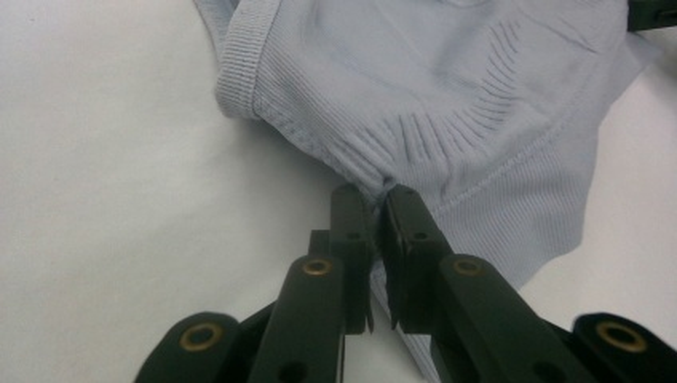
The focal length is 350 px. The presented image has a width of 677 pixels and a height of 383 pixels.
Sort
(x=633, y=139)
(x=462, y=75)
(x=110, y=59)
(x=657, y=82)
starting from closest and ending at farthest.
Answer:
(x=110, y=59) → (x=462, y=75) → (x=633, y=139) → (x=657, y=82)

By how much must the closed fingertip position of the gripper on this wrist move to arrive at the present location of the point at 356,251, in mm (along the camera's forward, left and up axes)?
(-36, 6, -6)

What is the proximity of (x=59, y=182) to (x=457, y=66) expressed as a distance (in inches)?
6.14

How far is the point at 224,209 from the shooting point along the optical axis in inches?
4.81

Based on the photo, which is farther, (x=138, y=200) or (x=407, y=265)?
(x=138, y=200)

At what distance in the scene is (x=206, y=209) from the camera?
0.394 feet

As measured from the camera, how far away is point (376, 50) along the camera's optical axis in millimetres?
137

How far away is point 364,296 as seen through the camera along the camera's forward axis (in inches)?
3.10

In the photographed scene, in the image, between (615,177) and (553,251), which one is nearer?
(553,251)

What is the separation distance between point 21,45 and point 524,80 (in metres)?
0.203

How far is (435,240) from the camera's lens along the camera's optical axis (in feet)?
0.246

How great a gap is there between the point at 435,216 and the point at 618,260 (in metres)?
0.136

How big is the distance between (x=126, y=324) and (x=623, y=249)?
0.786 ft

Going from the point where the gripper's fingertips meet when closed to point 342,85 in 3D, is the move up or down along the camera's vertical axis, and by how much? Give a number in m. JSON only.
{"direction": "up", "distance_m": 0.039}

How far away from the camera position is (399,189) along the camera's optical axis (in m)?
0.100

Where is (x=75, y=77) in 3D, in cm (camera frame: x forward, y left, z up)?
(12.0, 9.2, 4.0)

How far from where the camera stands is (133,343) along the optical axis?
0.100m

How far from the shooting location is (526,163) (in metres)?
0.149

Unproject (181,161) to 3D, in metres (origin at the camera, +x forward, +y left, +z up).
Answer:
(0.123, 0.056, 0.011)

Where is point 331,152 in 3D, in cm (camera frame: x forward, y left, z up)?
(10.0, 0.2, 1.1)

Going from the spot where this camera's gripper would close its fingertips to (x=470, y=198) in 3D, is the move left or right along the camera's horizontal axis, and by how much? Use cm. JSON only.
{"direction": "right", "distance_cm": 4.1}

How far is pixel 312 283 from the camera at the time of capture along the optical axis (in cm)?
6.5

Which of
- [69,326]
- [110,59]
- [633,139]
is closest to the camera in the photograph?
[69,326]

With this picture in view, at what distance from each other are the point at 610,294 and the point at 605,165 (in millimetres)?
84

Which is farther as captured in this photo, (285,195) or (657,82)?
(657,82)

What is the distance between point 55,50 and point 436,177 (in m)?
0.140

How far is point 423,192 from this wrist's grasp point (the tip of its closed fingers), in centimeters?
2.1
